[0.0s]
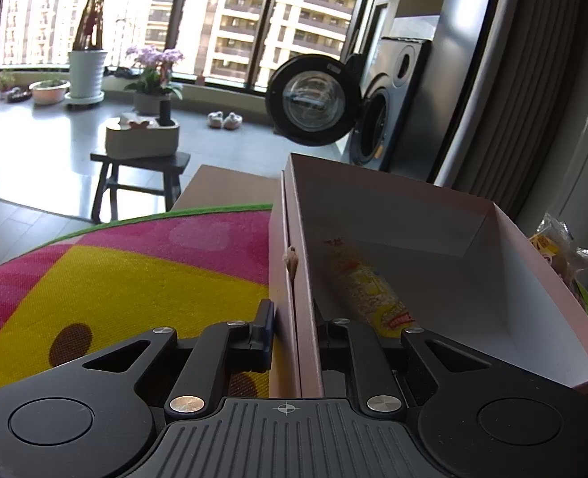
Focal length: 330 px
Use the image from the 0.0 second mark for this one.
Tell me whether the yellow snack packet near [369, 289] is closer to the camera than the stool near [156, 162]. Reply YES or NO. YES
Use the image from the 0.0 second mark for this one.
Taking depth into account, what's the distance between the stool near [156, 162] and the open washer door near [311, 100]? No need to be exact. They're about 1023 mm apart.
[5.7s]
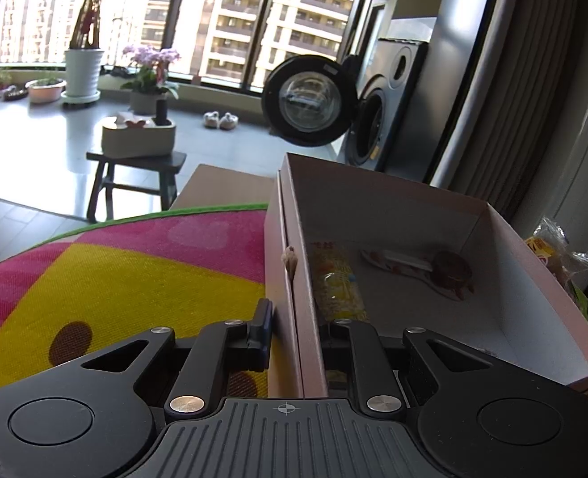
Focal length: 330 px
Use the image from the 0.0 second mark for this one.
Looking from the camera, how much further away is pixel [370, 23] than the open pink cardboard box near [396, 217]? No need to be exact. It's 1649 mm farther away.
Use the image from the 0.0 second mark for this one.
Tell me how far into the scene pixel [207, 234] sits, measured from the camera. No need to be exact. The depth is 246 mm.
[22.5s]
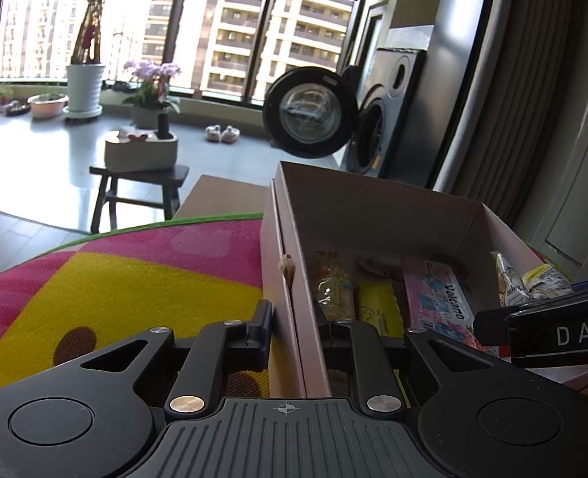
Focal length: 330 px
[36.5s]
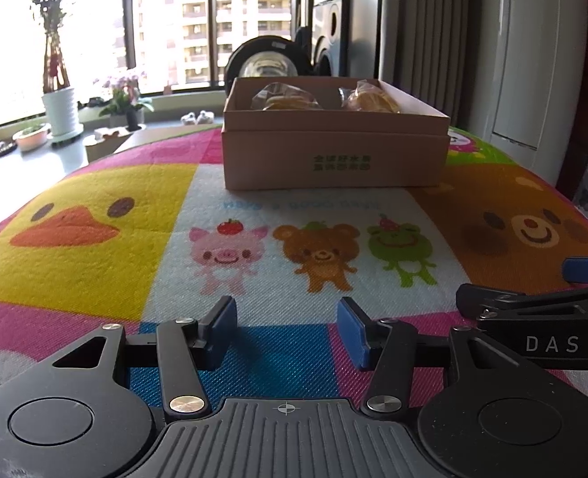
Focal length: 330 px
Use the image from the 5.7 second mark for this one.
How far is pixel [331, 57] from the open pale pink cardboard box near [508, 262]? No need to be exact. I'd say 2502 mm.
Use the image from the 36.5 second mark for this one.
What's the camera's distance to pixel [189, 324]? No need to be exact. Around 102 mm.
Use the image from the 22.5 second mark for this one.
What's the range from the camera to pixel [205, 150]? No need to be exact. 1970 mm, roughly.
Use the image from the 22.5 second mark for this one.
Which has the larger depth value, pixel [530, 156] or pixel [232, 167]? Pixel [232, 167], I'd say.
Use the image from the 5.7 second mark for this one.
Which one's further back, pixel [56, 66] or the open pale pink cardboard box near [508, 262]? Pixel [56, 66], it's more distant.
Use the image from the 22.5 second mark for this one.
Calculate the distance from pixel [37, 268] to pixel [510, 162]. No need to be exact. Around 1031 mm, point to point.
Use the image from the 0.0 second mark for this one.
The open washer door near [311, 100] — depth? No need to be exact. Roughly 1681 mm.
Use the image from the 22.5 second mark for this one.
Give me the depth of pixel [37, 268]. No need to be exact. Estimated at 189 mm.
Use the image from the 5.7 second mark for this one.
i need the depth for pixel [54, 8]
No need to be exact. 1747 mm, roughly.
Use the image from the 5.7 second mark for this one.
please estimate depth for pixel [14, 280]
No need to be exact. About 160 mm.
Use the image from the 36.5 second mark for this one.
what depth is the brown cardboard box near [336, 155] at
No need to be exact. About 265 mm from the camera.
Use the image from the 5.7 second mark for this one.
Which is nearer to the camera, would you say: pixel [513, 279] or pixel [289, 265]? Pixel [289, 265] is closest.
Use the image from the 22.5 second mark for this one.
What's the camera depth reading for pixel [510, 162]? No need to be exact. Approximately 791 mm.
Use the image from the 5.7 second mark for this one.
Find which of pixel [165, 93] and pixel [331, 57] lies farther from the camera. That would be pixel [331, 57].
